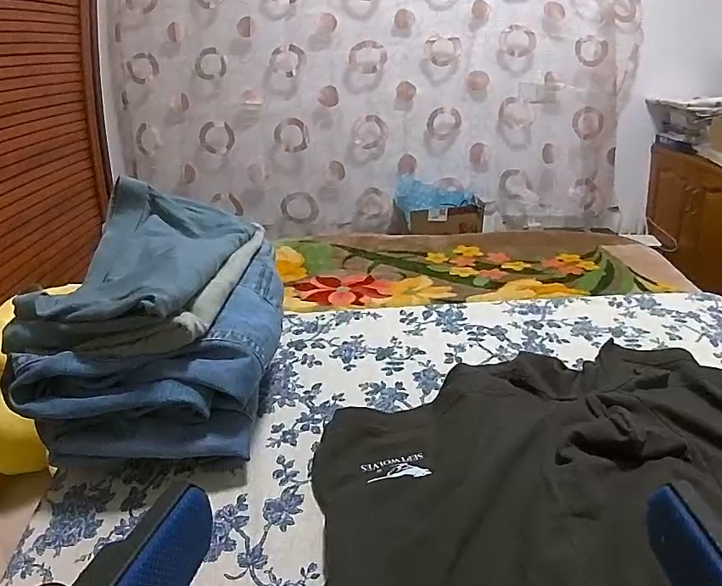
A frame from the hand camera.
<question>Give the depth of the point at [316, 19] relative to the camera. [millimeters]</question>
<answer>around 1887 millimeters</answer>
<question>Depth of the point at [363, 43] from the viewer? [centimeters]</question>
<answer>around 192.5 centimeters</answer>
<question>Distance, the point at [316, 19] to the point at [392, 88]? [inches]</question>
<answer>around 16.5 inches</answer>
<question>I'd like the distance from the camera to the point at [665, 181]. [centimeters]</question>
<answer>around 197.8 centimeters</answer>
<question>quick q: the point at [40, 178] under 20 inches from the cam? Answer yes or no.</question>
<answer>no</answer>
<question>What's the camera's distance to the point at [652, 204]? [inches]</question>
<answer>around 82.6 inches</answer>
